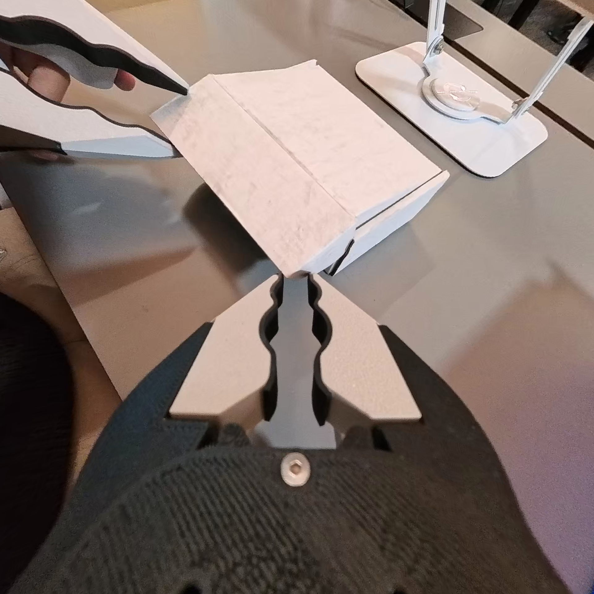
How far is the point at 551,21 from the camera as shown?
229.0 centimetres

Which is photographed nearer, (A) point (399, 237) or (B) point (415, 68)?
(A) point (399, 237)

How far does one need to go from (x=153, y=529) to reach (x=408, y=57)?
20.04 inches

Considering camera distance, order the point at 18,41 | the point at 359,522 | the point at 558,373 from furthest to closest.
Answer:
the point at 558,373 → the point at 18,41 → the point at 359,522

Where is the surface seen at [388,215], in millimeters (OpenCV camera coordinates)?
(60, -54, 164)

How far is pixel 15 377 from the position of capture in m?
0.183

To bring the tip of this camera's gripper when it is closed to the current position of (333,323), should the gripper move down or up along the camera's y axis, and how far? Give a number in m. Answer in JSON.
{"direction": "down", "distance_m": 0.025}

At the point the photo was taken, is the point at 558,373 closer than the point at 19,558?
No

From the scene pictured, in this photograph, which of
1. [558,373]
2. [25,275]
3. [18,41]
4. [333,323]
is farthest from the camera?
[25,275]

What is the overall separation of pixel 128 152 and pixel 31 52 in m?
0.085

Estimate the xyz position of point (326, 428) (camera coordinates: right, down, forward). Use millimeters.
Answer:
(19, 85, 160)

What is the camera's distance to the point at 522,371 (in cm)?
19.4

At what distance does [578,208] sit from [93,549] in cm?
44.1

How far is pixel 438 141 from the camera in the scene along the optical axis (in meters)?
0.282

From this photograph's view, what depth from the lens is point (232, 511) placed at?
4.4 cm

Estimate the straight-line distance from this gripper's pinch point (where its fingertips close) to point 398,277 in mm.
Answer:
104

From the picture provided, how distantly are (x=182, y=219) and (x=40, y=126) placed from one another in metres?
0.088

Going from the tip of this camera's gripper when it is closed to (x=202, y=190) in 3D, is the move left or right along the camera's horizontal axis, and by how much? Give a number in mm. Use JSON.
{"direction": "left", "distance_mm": 82}

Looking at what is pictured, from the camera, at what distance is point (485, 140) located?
0.295 metres

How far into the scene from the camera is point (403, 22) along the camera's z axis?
0.388 m

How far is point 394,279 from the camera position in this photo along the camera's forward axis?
210 mm

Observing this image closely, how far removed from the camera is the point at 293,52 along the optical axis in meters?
0.315

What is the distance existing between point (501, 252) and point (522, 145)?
174mm

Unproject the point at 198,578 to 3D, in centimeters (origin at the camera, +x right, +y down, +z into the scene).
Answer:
(-1.5, 4.2, 3.8)

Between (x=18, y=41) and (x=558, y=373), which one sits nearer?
(x=18, y=41)

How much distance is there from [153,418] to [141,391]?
0.011m

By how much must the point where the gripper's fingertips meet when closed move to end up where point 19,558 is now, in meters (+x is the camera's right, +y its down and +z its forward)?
(-0.172, 0.177, 0.002)
